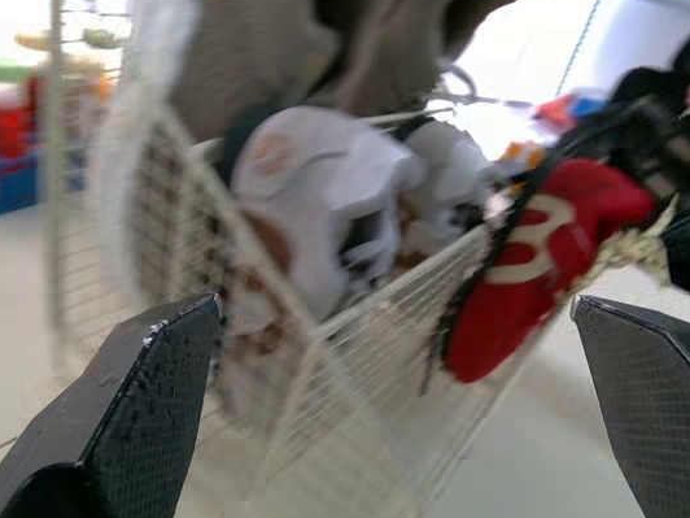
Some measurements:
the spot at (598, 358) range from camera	9cm
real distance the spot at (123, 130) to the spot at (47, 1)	6cm
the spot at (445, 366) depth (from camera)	35cm
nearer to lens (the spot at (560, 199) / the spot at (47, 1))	The spot at (47, 1)
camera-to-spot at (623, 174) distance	31cm
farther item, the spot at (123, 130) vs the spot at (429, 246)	The spot at (429, 246)
